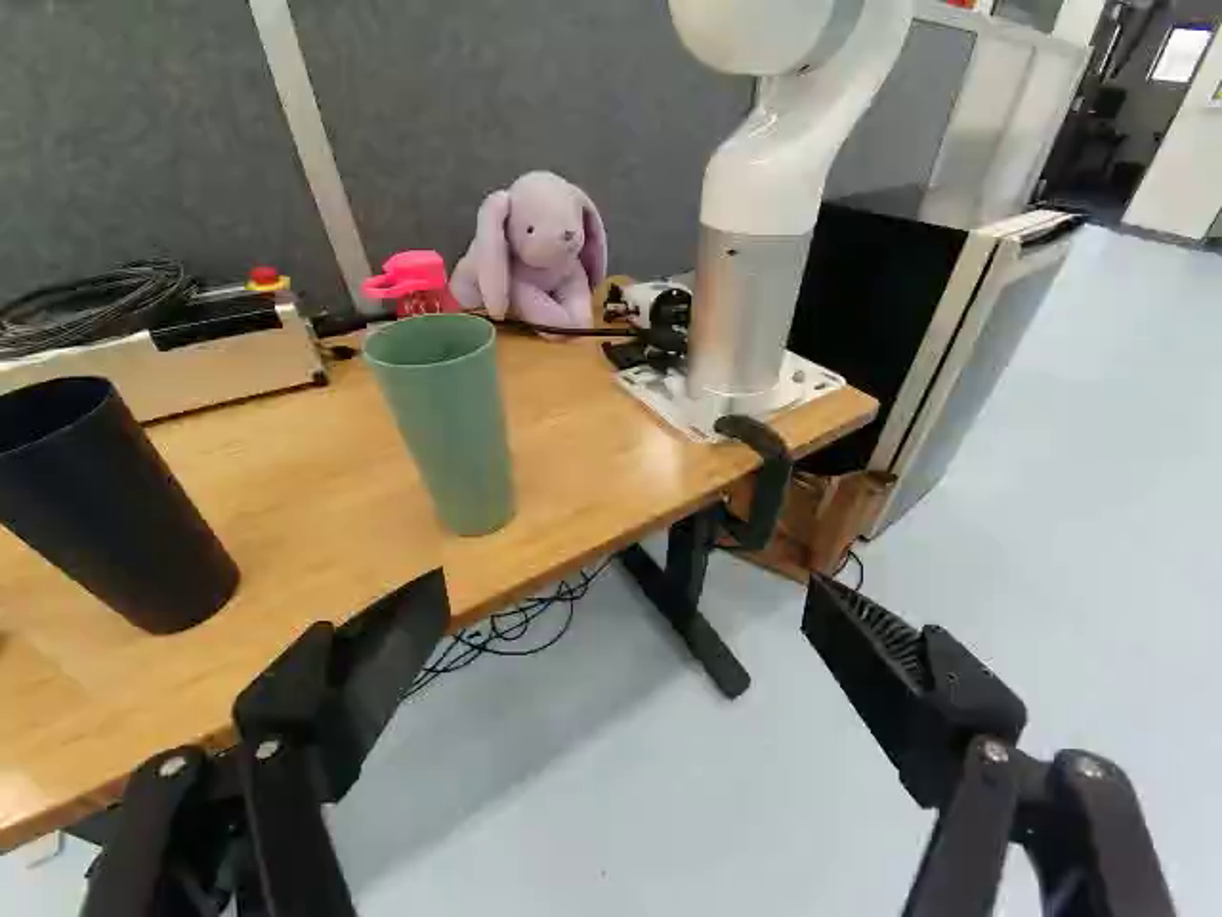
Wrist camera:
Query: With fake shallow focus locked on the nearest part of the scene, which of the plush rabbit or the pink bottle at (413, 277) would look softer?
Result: the plush rabbit
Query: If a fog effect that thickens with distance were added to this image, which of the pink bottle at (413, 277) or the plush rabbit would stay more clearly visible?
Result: the pink bottle
